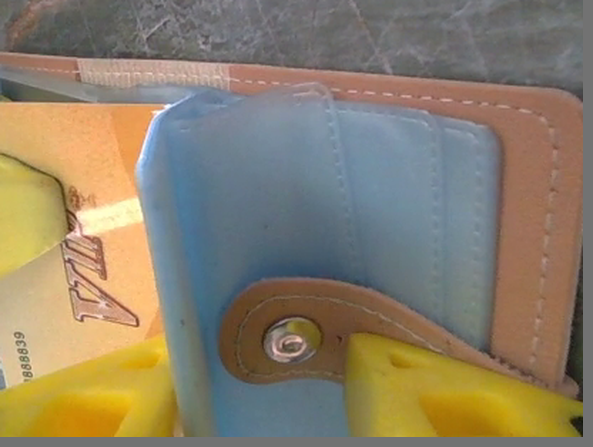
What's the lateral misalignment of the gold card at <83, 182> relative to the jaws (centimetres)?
3.9 centimeters left
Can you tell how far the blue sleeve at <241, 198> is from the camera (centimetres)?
8.3 centimeters
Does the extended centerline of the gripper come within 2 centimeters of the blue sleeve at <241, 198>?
no
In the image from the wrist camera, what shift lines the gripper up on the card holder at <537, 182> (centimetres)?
3.4 centimeters right, 3.8 centimeters up
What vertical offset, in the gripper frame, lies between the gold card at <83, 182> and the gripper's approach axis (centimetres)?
1.8 centimeters up
